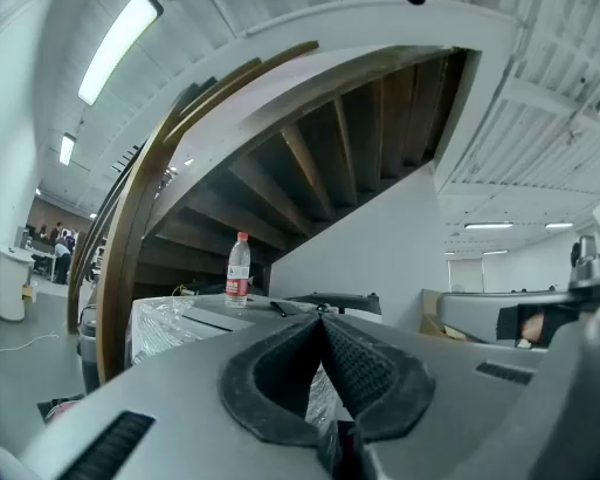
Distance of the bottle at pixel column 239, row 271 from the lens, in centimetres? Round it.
50 cm
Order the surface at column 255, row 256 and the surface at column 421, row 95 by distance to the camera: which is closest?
the surface at column 421, row 95
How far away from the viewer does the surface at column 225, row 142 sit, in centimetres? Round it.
67 cm
